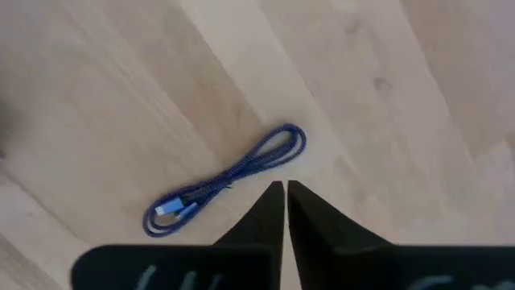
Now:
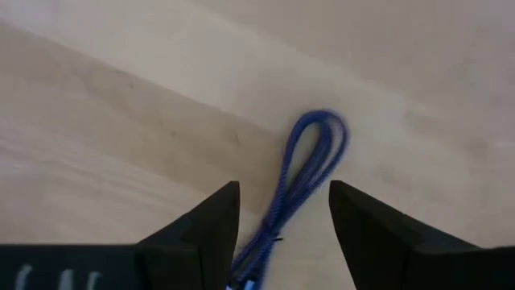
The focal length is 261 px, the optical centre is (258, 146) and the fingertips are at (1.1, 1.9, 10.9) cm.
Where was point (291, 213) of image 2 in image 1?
[245, 175]
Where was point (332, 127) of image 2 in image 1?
[297, 140]
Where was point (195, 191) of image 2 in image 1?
[193, 129]
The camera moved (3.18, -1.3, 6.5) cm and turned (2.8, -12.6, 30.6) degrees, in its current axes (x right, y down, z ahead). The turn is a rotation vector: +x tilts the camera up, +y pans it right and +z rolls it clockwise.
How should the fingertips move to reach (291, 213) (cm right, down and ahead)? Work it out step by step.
Same point in image 1: (245, 175)
Lens distortion: small
With the camera's turn undone = (245, 175) rotated by (-2.8, 12.6, -30.6) degrees = (321, 176)
Disparity in y = 176 - 213 = -37 px
Pixels from centre = 176 - 146 = 30 px
Depth = (focal length * move down - pixels from centre * move ahead) / disparity = (261 * (-1.3) - 30 * 6.5) / (-37) = (-339.3 - 195) / (-37) = -534.3 / (-37) = 14.4 cm
Right of the camera = (x - centre x) * depth / focal length = (291 - 258) * 14.4 / 261 = 1.8 cm
Down from the camera = (y - centre y) * depth / focal length = (213 - 146) * 14.4 / 261 = 3.7 cm
From the fingertips = (right, down, depth) - fingertips = (1.8, 3.7, 14.4) - (1.1, 1.9, 10.9) = (0.7, 1.8, 3.5) cm
Would closing now pinch that exact spot? no
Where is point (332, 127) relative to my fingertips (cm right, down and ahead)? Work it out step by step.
Same point in image 1: (297, 140)
Lens distortion: small
With the camera's turn undone = (297, 140) rotated by (-2.8, 12.6, -30.6) degrees = (350, 117)
Disparity in x = 350 - 332 = 18 px
Pixels from centre = 350 - 258 = 92 px
Depth = (focal length * move right - pixels from centre * move ahead) / disparity = (261 * 3.18 - 92 * 6.5) / 18 = (829.98 - 598) / 18 = 231.98 / 18 = 12.9 cm
Right of the camera = (x - centre x) * depth / focal length = (332 - 258) * 12.9 / 261 = 3.7 cm
Down from the camera = (y - centre y) * depth / focal length = (127 - 146) * 12.9 / 261 = -0.9 cm
From the fingertips = (right, down, depth) - fingertips = (3.7, -0.9, 12.9) - (1.1, 1.9, 10.9) = (2.6, -2.8, 2.0) cm
Would closing now pinch that exact spot? no
